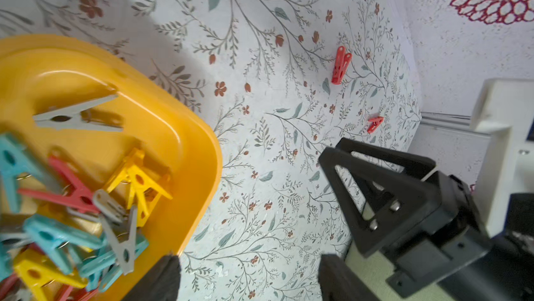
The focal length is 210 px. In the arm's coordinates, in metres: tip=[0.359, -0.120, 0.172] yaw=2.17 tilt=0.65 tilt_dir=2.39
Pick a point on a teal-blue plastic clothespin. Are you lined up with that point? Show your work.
Teal-blue plastic clothespin: at (16, 162)
Spot straight below the gripper: (158, 152)
Offset right in the image ≈ -0.097 m
Offset up in the image ≈ 0.018 m, after correcting for the viewing angle (in raw pixels, the point is below the landing spot)
Image right, in the arm's axes = (cos(yaw), sin(yaw)) = (cos(2.17), sin(2.17)) = (-0.564, 0.826)
Image up, in the arm's axes = (-sin(yaw), cos(yaw)) = (-0.826, -0.564)
Move = offset right × image right + offset up × image up = -0.097 × (-0.564, 0.826) + 0.018 × (-0.826, -0.564) = (0.040, -0.090) m
Goal = tip + move = (0.359, -0.120) + (0.040, -0.090) = (0.399, -0.210) m
Distance to move = √(0.040² + (-0.090)²) = 0.098 m
Lined up (within 0.02 m)? 0.098 ≥ 0.02, so no
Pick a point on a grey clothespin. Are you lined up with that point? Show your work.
Grey clothespin: at (65, 118)
Spot straight below the gripper: (158, 152)
Offset right in the image ≈ -0.064 m
Offset up in the image ≈ 0.043 m
Image right, in the arm's axes = (cos(yaw), sin(yaw)) = (cos(2.17), sin(2.17)) = (-0.564, 0.826)
Image up, in the arm's axes = (-sin(yaw), cos(yaw)) = (-0.826, -0.564)
Move = offset right × image right + offset up × image up = -0.064 × (-0.564, 0.826) + 0.043 × (-0.826, -0.564) = (0.001, -0.077) m
Goal = tip + move = (0.359, -0.120) + (0.001, -0.077) = (0.360, -0.197) m
Distance to move = √(0.001² + (-0.077)²) = 0.077 m
Lined up (within 0.02 m)? 0.077 ≥ 0.02, so no
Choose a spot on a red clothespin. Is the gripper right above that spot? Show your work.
Red clothespin: at (342, 60)
Spot straight below the gripper: (158, 152)
Offset right in the image ≈ 0.308 m
Offset up in the image ≈ 0.088 m
Image right, in the arm's axes = (cos(yaw), sin(yaw)) = (cos(2.17), sin(2.17)) = (-0.564, 0.826)
Image up, in the arm's axes = (-sin(yaw), cos(yaw)) = (-0.826, -0.564)
Move = offset right × image right + offset up × image up = 0.308 × (-0.564, 0.826) + 0.088 × (-0.826, -0.564) = (-0.246, 0.205) m
Goal = tip + move = (0.359, -0.120) + (-0.246, 0.205) = (0.113, 0.085) m
Distance to move = √((-0.246)² + 0.205²) = 0.320 m
Lined up (within 0.02 m)? 0.320 ≥ 0.02, so no
